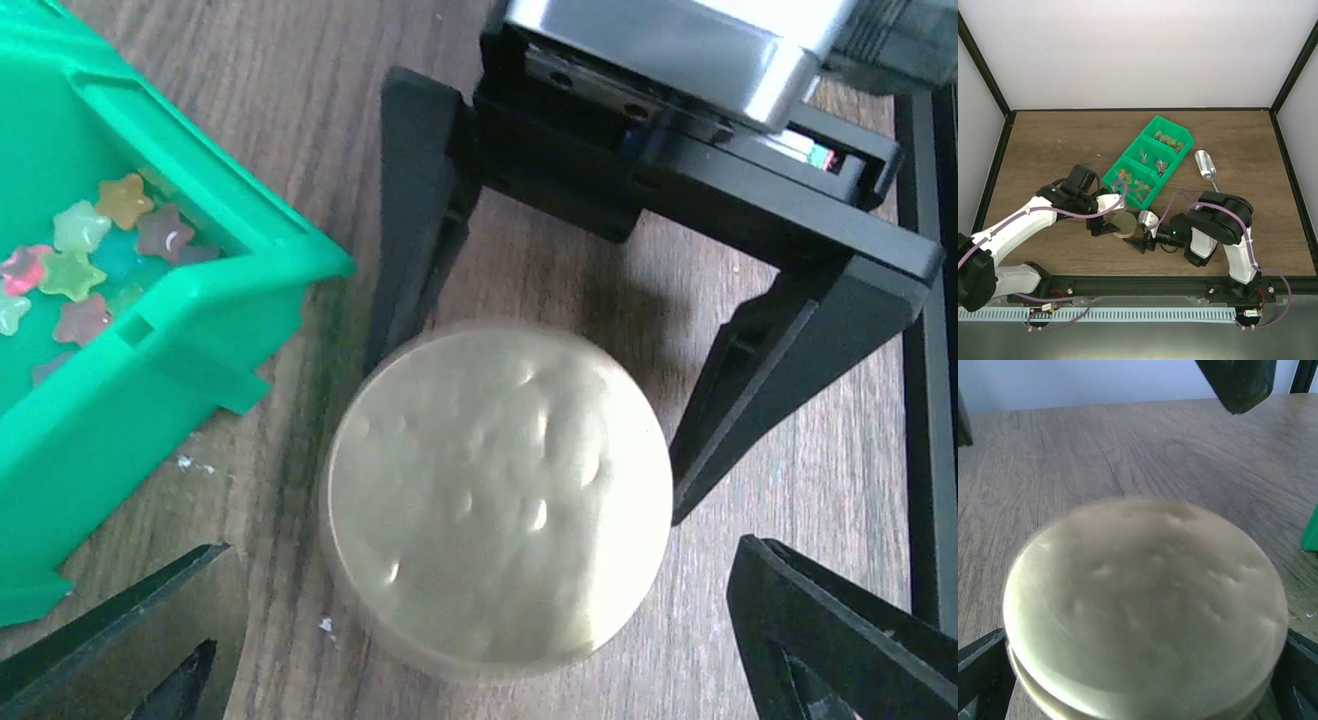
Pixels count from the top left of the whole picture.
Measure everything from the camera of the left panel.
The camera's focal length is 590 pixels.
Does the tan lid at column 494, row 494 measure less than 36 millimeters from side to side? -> no
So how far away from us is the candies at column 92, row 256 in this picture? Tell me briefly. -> 221 millimeters from the camera.
